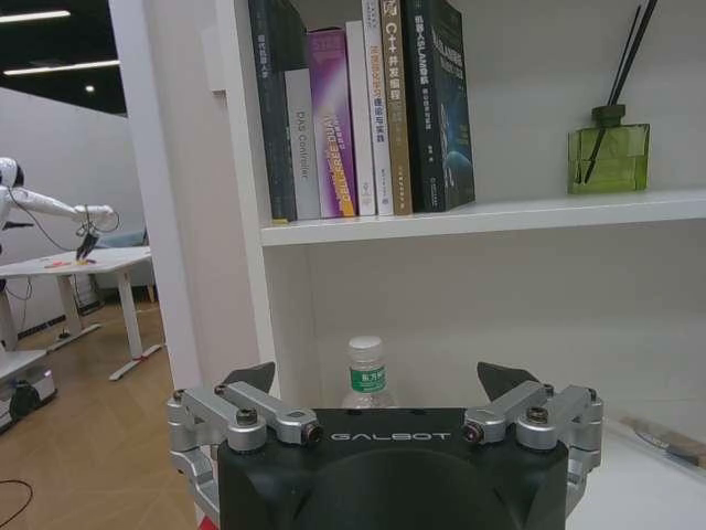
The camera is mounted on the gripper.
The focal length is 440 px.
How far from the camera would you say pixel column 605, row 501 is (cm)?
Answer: approximately 50.6 centimetres
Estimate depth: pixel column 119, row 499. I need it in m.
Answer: approximately 1.673 metres
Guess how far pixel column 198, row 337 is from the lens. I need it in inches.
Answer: approximately 29.1 inches
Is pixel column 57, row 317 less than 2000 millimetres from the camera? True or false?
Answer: false
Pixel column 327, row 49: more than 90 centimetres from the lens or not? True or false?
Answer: false
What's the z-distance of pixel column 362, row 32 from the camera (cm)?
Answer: approximately 45.4 centimetres
